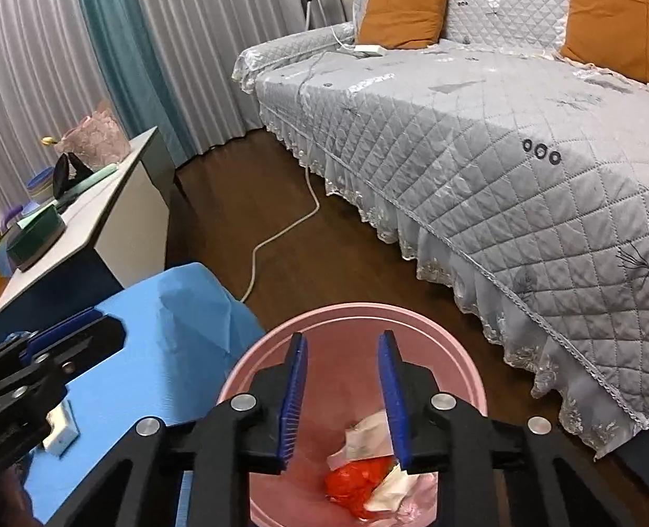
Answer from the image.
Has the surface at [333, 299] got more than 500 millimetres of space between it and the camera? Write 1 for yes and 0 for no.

1

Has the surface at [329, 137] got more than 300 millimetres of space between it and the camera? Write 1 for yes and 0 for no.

1

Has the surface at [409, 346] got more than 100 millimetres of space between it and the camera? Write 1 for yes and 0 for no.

1

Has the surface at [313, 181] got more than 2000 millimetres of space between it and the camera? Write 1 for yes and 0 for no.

0

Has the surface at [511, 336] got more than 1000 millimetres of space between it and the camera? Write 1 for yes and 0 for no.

0

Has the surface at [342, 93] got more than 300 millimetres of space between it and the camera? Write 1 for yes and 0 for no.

1

